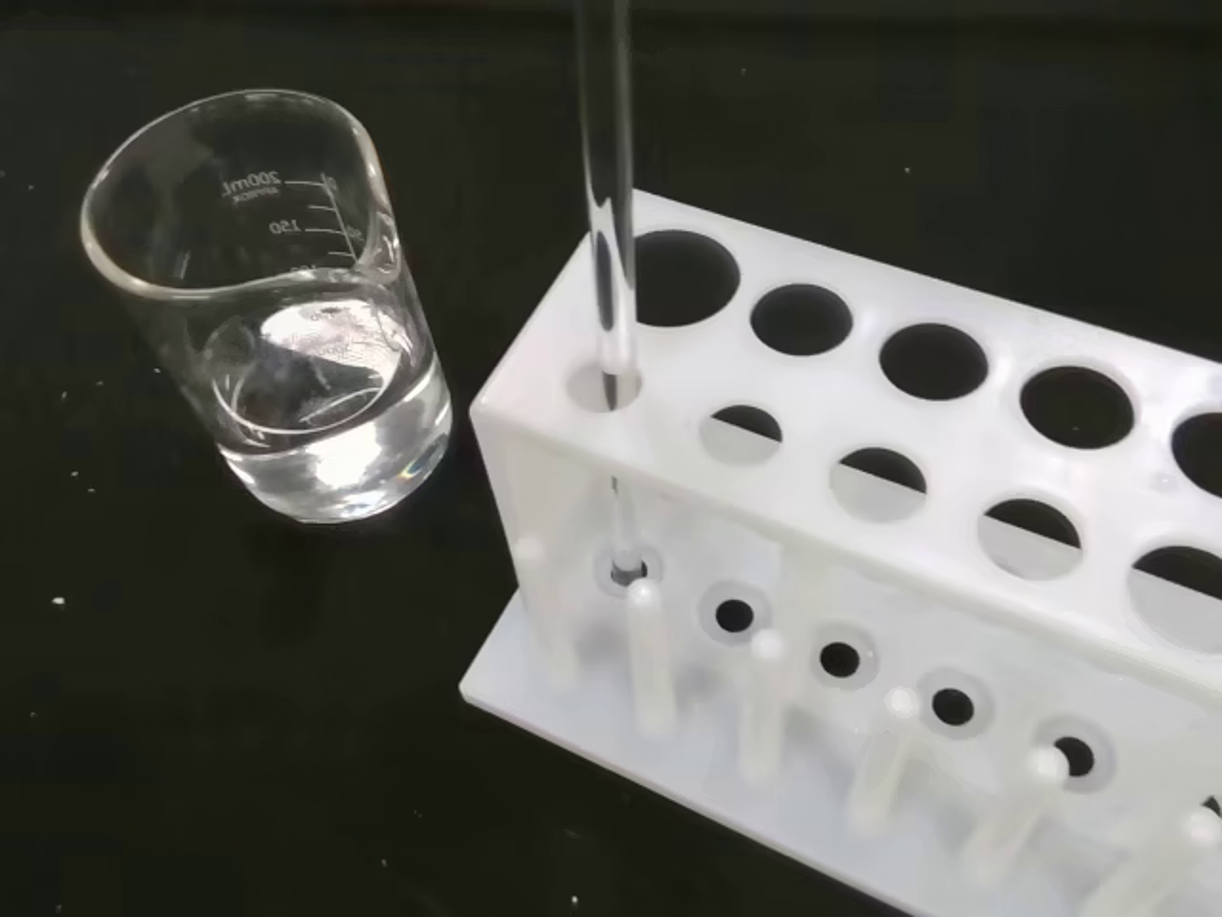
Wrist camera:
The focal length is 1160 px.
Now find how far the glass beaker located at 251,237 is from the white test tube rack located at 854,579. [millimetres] 183 millimeters.
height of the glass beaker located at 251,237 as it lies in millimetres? 98 millimeters.
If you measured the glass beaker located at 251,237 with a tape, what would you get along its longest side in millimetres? 112 millimeters.
